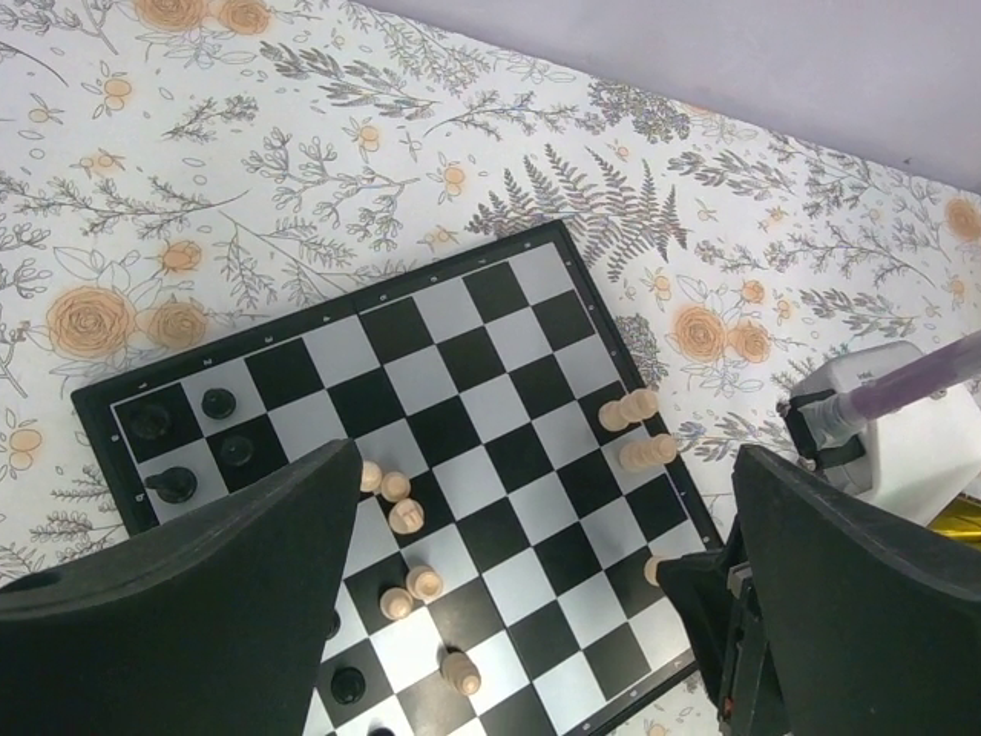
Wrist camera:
Test item: indicate whether the board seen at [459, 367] is located left or right of the gripper. left
Test item: indicate whether the tan pawn seen at [459, 670] is located left or right of the gripper. left
Test item: indicate whether the flowery table cover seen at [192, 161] is located left or right of the gripper. left
Along the gripper's pointing direction, how far is the fingertip plane from the board? (in centimeters) Just the number. 16.5
